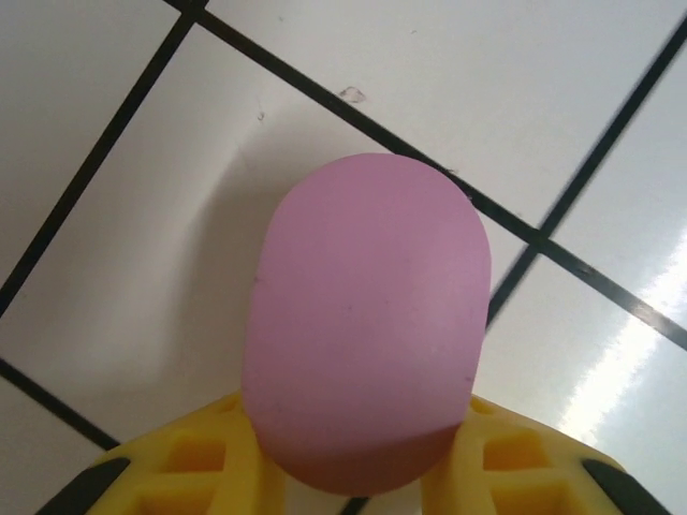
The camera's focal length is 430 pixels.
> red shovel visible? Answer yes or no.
No.
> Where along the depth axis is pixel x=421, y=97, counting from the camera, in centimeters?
10.0 centimetres.
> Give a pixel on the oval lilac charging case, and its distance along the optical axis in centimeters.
x=365, y=323, 6.8 centimetres
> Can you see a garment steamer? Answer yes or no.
No.
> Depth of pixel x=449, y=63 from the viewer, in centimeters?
10.0 centimetres.
